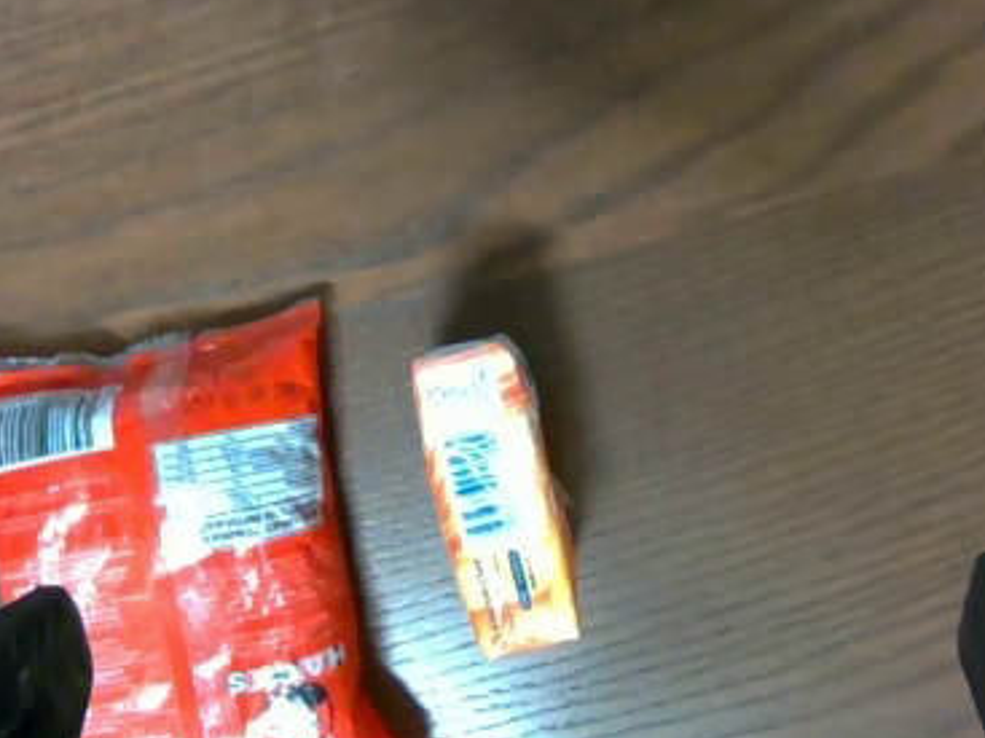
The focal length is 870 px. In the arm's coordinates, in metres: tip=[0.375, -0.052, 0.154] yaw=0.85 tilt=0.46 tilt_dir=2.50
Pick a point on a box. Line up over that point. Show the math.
Box: at (497, 495)
Spot straight below the gripper: (520, 490)
Offset right in the picture ≈ -0.005 m
Offset up in the picture ≈ -0.002 m
Picture right, in the arm's axes = (cos(yaw), sin(yaw)) = (cos(0.85), sin(0.85)) = (0.660, 0.751)
Picture up, in the arm's axes = (-sin(yaw), cos(yaw)) = (-0.751, 0.660)
Move = offset right × picture right + offset up × picture up = -0.005 × (0.660, 0.751) + (-0.002) × (-0.751, 0.660) = (-0.002, -0.005) m
New position = tip + move = (0.375, -0.052) + (-0.002, -0.005) = (0.373, -0.057) m
Distance to move = √((-0.002)² + (-0.005)²) = 0.005 m
Lined up to begin with (within 0.02 m)? 0.005 < 0.02, so yes
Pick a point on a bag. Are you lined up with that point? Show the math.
Bag: at (189, 575)
Spot straight below the gripper: (520, 490)
Offset right in the picture ≈ -0.089 m
Offset up in the picture ≈ -0.029 m
Picture right, in the arm's axes = (cos(yaw), sin(yaw)) = (cos(0.85), sin(0.85)) = (0.660, 0.751)
Picture up, in the arm's axes = (-sin(yaw), cos(yaw)) = (-0.751, 0.660)
Move = offset right × picture right + offset up × picture up = -0.089 × (0.660, 0.751) + (-0.029) × (-0.751, 0.660) = (-0.037, -0.086) m
New position = tip + move = (0.375, -0.052) + (-0.037, -0.086) = (0.338, -0.138) m
Distance to move = √((-0.037)² + (-0.086)²) = 0.094 m
Lined up (within 0.02 m)? 0.094 ≥ 0.02, so no
